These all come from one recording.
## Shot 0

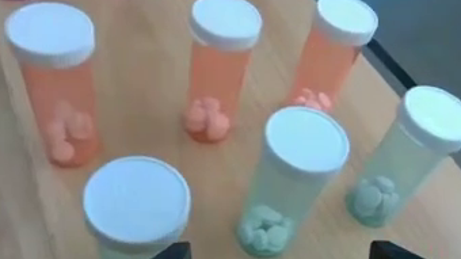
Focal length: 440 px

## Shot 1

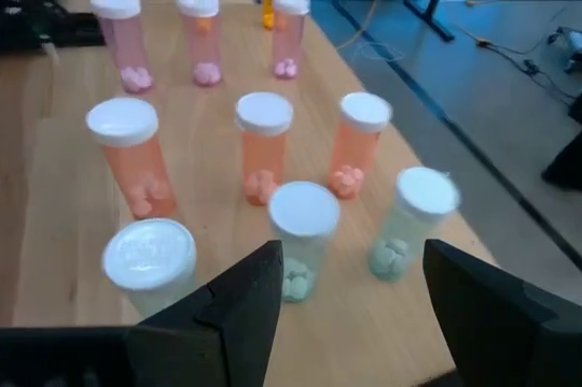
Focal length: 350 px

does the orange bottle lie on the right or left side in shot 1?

Left

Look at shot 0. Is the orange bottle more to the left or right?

Left

